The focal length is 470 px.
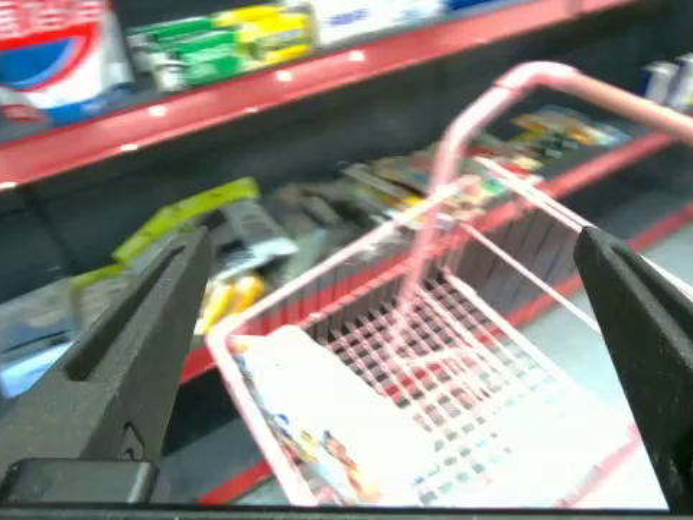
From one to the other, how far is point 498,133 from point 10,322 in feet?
3.689

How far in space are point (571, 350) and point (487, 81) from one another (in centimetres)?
81.1

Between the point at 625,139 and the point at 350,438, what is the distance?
3.578 feet

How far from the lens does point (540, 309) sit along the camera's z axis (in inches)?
56.21

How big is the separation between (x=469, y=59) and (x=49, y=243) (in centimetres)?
97.6

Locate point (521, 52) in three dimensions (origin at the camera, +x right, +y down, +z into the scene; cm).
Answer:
(44.3, -52.6, 117.7)

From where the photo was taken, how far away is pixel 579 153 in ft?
3.715

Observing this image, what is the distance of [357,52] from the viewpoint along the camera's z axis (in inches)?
24.09

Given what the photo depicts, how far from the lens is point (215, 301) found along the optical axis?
0.802m

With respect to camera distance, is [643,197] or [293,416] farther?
[643,197]

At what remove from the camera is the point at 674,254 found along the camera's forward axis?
156.4 cm

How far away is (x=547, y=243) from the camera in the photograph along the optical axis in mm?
1235

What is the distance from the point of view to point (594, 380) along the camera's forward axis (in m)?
1.313

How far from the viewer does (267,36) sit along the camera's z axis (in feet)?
1.826

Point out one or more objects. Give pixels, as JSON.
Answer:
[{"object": "cart", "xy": [452, 149]}]

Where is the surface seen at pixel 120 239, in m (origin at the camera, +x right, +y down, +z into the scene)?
(-0.445, -0.041, 0.929)

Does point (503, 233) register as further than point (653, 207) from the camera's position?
No

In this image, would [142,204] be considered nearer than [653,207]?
Yes
